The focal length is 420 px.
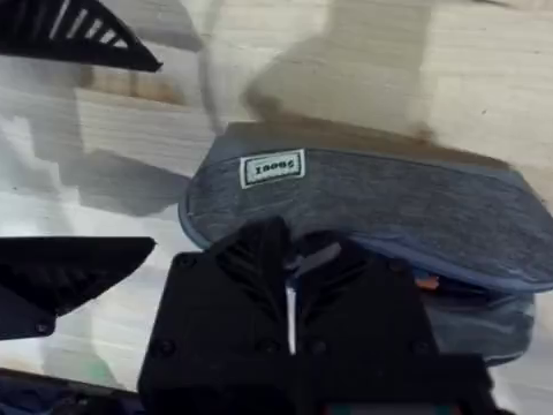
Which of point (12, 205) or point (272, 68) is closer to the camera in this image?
point (272, 68)

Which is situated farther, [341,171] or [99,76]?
[99,76]

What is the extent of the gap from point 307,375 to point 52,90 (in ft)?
0.924

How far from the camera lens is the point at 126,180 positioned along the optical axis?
31.9 centimetres

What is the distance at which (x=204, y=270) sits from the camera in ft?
0.463

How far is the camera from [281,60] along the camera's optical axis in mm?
268

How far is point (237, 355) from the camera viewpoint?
108 millimetres

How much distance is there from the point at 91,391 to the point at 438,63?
0.418 m

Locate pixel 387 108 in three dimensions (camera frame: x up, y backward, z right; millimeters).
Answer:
(64, -272, 73)

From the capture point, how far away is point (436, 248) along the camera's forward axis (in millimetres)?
206

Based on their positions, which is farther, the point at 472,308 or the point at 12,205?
the point at 12,205

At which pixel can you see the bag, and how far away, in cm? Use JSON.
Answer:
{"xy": [421, 213], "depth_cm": 20.9}

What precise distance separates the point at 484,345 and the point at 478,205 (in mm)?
92

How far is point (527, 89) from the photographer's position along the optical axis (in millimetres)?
256

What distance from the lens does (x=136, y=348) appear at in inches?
15.46

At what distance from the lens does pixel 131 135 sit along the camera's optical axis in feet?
0.993

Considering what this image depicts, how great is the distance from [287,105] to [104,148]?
138 mm

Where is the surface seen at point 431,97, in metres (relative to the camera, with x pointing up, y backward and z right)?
(0.071, -0.266, 0.099)
